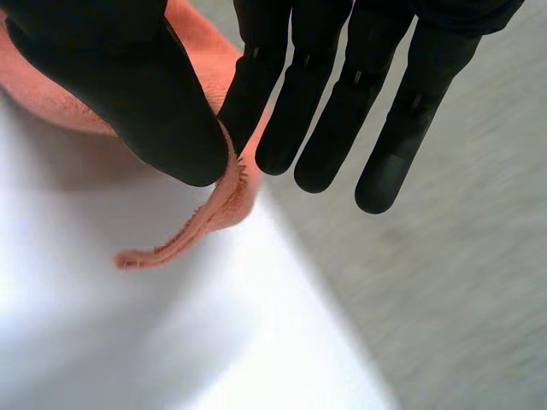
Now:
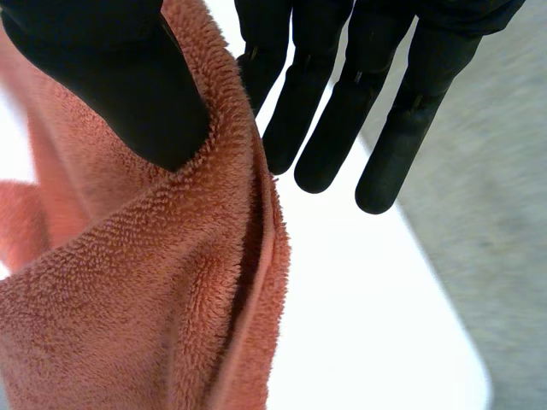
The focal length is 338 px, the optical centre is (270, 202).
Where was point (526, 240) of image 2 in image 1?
[412, 246]
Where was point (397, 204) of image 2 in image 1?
[289, 226]
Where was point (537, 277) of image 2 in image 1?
[426, 283]
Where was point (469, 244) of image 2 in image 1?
[362, 259]
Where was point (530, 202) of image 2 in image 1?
[409, 207]
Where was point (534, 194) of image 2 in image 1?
[411, 200]
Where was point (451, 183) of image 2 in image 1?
[339, 198]
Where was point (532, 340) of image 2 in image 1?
[431, 353]
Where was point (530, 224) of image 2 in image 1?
[412, 229]
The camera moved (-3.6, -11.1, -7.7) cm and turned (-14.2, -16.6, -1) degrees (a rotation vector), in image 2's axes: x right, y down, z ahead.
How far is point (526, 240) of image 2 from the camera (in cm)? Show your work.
Match in image 1: (412, 246)
Lens distortion: small
With the camera's turn undone = (412, 246) rotated by (14.2, 16.6, 1) degrees = (547, 165)
Parallax in y = 165 - 240 = -75 px
Pixels from centre = 165 - 202 = -37 px
Depth = (focal length * move down - pixels from centre * move ahead) / parallax = (338 * (-11.1) - (-37) * (-7.7)) / (-75) = (-3751.8 - 284.9) / (-75) = -4036.7 / (-75) = 53.8 cm
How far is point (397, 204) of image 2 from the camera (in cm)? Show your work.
Match in image 1: (289, 226)
Lens distortion: small
With the camera's turn undone = (289, 226) rotated by (14.2, 16.6, 1) degrees = (394, 141)
Parallax in y = 141 - 204 = -63 px
Pixels from centre = 141 - 202 = -61 px
Depth = (focal length * move down - pixels from centre * move ahead) / parallax = (338 * (-11.1) - (-61) * (-7.7)) / (-63) = (-3751.8 - 469.7) / (-63) = -4221.5 / (-63) = 67.0 cm
